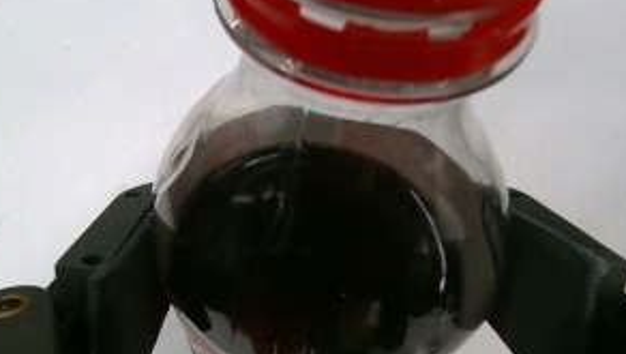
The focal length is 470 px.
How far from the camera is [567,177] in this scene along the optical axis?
0.263 metres

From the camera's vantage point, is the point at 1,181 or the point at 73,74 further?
the point at 73,74

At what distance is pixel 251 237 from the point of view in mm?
71

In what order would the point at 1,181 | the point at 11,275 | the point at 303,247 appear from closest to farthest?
1. the point at 303,247
2. the point at 11,275
3. the point at 1,181

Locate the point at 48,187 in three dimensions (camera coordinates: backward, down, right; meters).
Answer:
(-0.229, 0.005, -0.135)

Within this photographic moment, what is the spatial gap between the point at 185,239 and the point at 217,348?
0.065 ft

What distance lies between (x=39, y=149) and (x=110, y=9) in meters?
0.121

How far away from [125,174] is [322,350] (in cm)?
19.6

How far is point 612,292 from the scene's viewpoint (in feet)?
0.247

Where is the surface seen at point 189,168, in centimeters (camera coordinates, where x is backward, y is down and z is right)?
(-7.8, -0.1, -2.1)

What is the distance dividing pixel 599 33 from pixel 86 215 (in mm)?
353

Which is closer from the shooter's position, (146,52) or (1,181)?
(1,181)

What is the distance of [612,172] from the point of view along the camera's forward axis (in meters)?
0.268

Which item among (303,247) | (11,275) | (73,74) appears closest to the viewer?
(303,247)

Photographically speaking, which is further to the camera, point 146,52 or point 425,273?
point 146,52

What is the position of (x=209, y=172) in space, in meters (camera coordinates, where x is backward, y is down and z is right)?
(-0.075, -0.001, -0.017)

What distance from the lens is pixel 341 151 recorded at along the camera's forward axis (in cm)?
7.0

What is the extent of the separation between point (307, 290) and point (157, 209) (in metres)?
0.034

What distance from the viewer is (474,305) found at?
0.260ft

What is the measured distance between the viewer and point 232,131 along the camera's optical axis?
0.241ft

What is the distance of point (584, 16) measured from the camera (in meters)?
0.353

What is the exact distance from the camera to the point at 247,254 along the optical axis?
0.072 meters

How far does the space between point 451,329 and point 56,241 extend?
19.9cm
